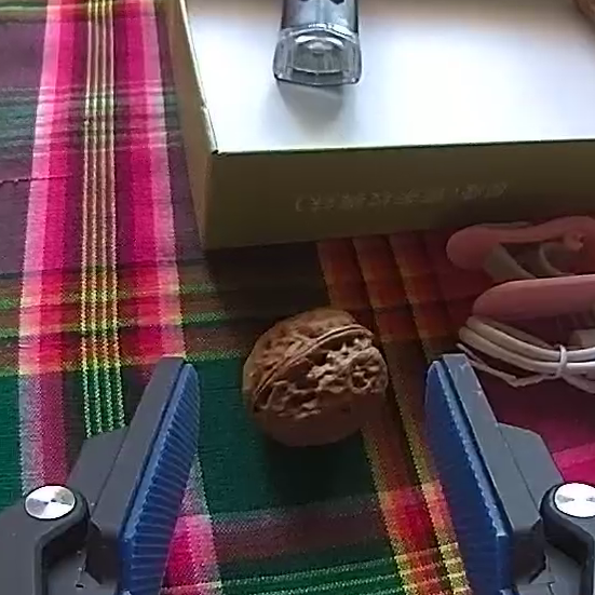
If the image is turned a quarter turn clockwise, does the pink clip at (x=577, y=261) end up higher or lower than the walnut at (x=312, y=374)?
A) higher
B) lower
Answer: B
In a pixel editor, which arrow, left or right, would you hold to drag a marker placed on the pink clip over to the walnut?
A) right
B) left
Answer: B
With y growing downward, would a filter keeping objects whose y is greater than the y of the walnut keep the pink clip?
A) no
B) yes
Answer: A
